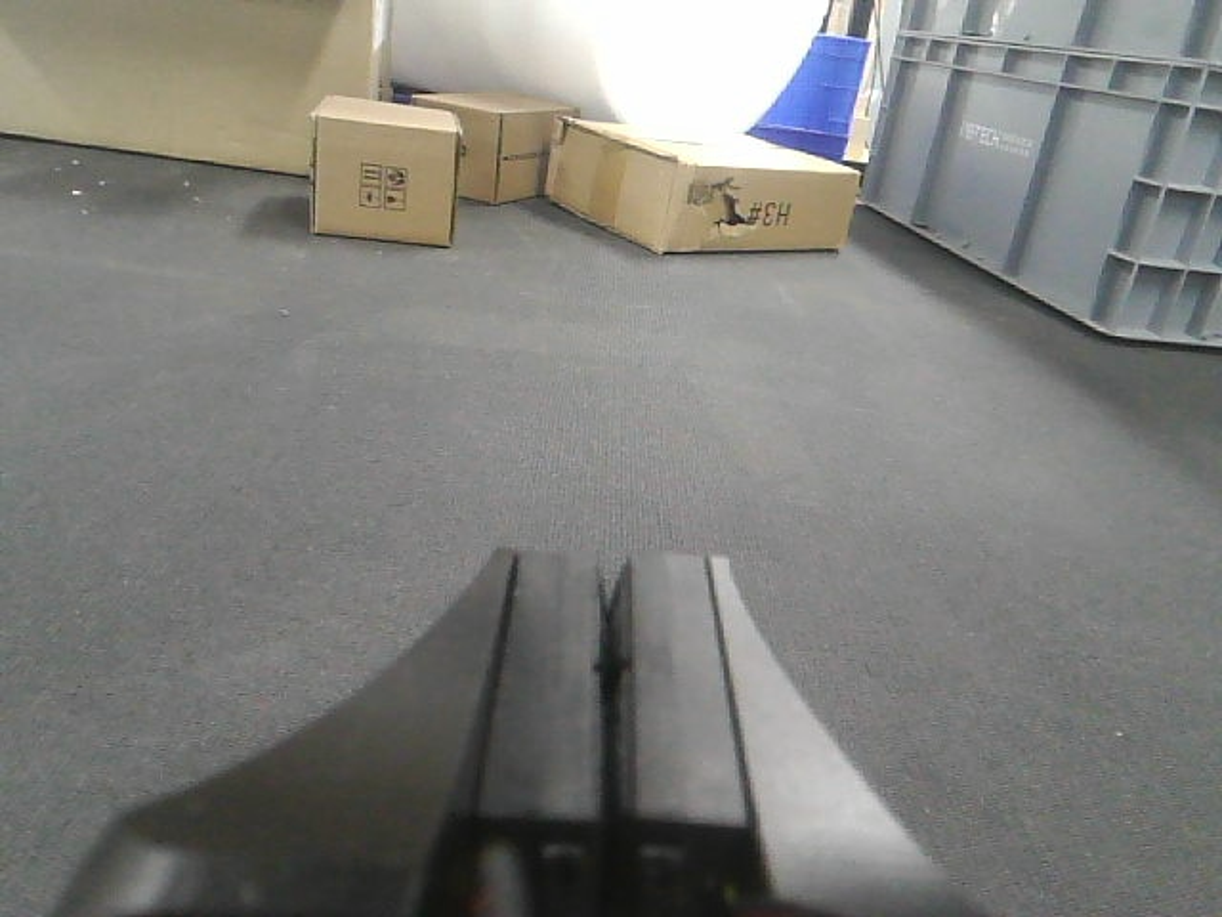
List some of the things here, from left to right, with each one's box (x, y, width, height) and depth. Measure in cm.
1. brown cardboard box: [0, 0, 390, 174], 96.4 cm
2. brown cardboard box: [311, 96, 149, 150], 77.6 cm
3. white cylindrical object: [391, 0, 438, 139], 110.5 cm
4. brown cardboard box: [412, 94, 165, 110], 98.7 cm
5. brown cardboard box: [546, 118, 313, 134], 91.9 cm
6. blue plastic bin: [750, 34, 121, 126], 137.8 cm
7. gray plastic crate: [863, 32, 359, 316], 83.8 cm

